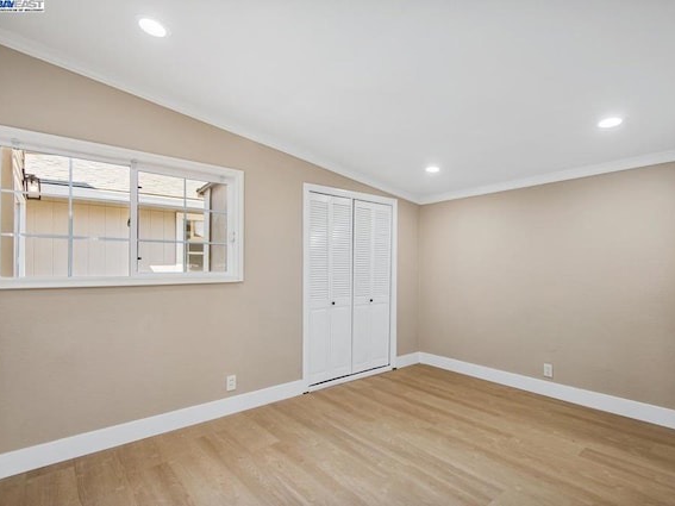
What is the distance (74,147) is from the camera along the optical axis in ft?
8.67

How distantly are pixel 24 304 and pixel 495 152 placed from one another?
389 centimetres

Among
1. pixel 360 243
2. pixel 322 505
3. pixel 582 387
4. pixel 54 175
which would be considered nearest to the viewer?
pixel 322 505

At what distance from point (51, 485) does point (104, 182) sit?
206 cm

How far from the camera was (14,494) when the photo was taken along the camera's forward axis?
2190 mm

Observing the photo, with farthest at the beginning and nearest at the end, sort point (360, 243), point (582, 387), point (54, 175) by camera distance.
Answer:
point (360, 243), point (582, 387), point (54, 175)

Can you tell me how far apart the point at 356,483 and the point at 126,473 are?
151cm

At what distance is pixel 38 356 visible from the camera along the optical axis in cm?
250

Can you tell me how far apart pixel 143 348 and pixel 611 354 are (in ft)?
13.5

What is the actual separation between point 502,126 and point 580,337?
2.26m

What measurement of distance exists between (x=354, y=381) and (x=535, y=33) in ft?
12.0

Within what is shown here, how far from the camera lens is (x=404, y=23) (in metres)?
1.77

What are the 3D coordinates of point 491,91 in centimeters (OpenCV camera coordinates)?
(101, -106, 226)

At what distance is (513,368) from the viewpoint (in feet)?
12.9

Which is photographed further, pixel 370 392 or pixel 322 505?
pixel 370 392

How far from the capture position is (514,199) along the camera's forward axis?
3.98m

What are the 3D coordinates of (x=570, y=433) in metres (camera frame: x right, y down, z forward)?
(1.90, 1.47, 2.79)

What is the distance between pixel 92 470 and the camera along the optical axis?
2426 millimetres

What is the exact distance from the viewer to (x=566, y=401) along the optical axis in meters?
3.45

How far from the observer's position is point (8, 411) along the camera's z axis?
94.6 inches

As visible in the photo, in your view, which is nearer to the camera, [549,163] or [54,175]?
[54,175]

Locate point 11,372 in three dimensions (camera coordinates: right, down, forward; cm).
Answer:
(-213, 78, 242)

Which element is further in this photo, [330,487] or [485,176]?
[485,176]
